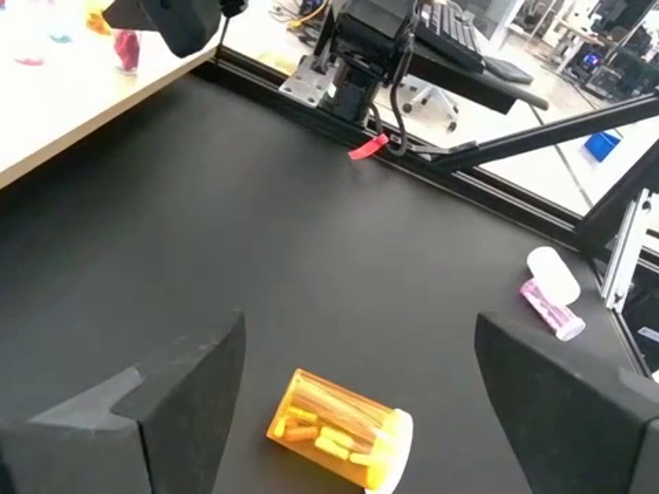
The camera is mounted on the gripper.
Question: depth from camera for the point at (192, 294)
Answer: 11 inches.

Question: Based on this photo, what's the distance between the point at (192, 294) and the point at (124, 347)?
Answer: 2 inches.

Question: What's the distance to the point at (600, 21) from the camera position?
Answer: 174 inches.

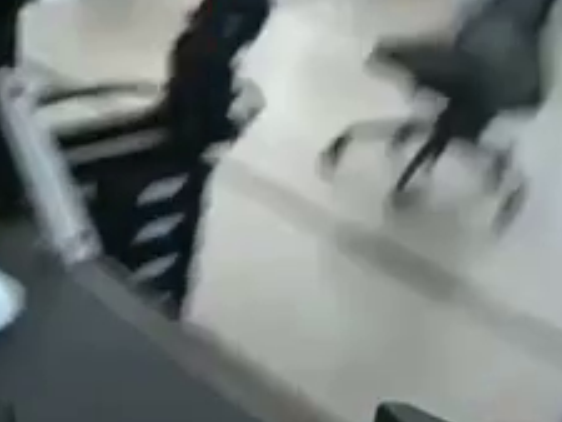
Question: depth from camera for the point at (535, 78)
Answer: 113 inches.

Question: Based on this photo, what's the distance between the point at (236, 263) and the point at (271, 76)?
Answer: 67 inches.

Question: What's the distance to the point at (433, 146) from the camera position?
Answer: 114 inches.

